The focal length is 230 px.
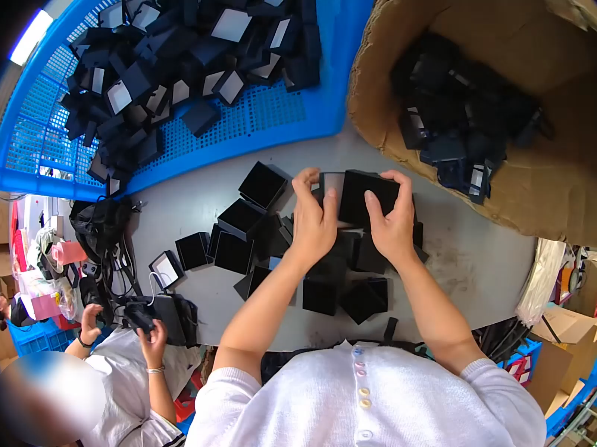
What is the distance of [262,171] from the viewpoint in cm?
53.9

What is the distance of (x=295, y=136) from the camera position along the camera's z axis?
56.4 centimetres

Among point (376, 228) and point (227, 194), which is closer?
point (376, 228)

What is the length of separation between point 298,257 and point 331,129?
37.6cm

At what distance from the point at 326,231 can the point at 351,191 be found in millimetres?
76

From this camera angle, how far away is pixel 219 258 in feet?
1.82

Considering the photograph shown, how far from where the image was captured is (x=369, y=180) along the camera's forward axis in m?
0.32

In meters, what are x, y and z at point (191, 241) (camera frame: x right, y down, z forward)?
(-0.288, 0.045, 0.574)

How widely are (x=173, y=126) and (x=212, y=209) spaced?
316 millimetres

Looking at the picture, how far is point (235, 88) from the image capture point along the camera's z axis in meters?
0.56

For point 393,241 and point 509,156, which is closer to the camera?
point 393,241

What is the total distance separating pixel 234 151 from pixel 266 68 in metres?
0.25

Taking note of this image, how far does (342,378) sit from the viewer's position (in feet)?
0.76

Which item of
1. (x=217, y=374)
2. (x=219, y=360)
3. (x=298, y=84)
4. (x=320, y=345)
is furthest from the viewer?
(x=320, y=345)

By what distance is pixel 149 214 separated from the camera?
61.4 centimetres

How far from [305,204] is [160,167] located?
1.737ft

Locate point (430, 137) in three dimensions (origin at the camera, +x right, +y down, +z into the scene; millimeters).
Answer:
(316, -216, 471)

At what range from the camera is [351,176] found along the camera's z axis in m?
0.33

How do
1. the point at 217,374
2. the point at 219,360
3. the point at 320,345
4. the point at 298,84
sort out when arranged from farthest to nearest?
the point at 320,345 > the point at 298,84 > the point at 219,360 > the point at 217,374

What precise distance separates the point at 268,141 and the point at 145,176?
402mm

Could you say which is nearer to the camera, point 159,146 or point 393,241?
point 393,241

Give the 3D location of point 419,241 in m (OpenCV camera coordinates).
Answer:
(0.308, 0.047, 0.534)

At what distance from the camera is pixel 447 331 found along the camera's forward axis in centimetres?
28.7
